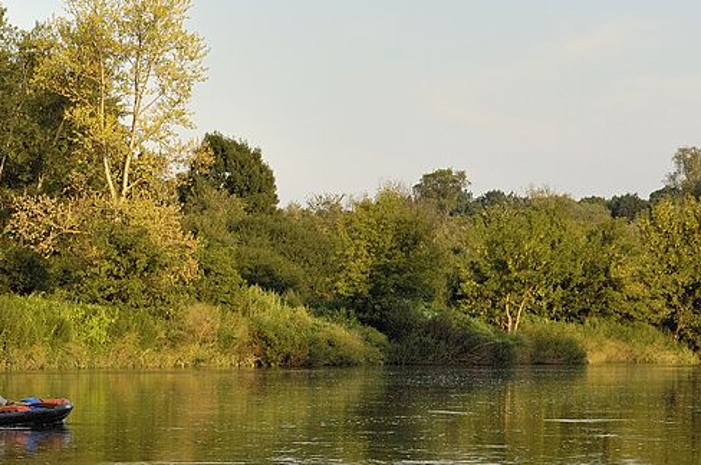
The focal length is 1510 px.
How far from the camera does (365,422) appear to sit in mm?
35661

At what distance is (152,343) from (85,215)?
22.9ft

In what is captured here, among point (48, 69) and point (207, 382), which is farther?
point (48, 69)

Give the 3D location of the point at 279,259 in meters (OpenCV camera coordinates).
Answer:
(-3.72, 1.39, 79.09)

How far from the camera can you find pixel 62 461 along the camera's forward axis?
2585 cm

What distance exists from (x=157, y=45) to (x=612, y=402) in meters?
30.2

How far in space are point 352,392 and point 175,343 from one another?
1703 cm

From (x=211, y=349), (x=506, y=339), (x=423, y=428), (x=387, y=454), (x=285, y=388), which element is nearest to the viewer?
(x=387, y=454)

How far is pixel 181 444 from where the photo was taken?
29.0 m

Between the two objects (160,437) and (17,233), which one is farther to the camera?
(17,233)

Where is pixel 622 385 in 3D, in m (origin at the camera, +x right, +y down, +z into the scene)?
(10.03, 5.65, 56.32)

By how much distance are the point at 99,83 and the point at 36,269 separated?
8.83 meters

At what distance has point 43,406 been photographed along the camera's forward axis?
1257 inches

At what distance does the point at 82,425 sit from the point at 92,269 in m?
29.4

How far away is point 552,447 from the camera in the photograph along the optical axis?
97.9 ft

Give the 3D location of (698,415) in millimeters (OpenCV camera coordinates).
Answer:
(9019, 4754, 39661)

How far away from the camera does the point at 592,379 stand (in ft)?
200

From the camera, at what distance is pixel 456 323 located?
75556mm

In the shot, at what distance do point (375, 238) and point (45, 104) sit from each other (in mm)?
18391

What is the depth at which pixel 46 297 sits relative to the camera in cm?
6248

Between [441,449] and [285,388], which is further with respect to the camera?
[285,388]

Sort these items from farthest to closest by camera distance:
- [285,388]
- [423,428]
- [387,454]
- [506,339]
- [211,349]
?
[506,339] → [211,349] → [285,388] → [423,428] → [387,454]

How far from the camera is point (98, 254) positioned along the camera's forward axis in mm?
62458
